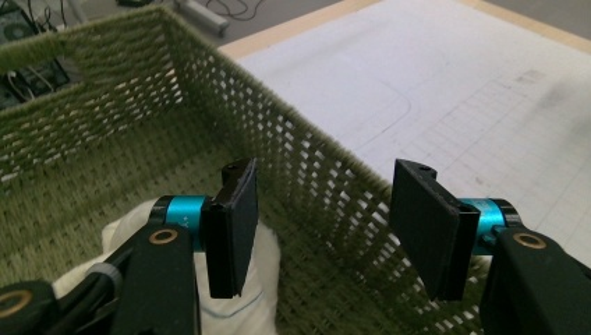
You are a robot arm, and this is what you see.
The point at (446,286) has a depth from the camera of 7.4 centimeters.
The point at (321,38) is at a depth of 48.2 centimeters.
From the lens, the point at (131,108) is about 32.3 centimeters away.
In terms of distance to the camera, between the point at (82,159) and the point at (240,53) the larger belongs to the point at (240,53).
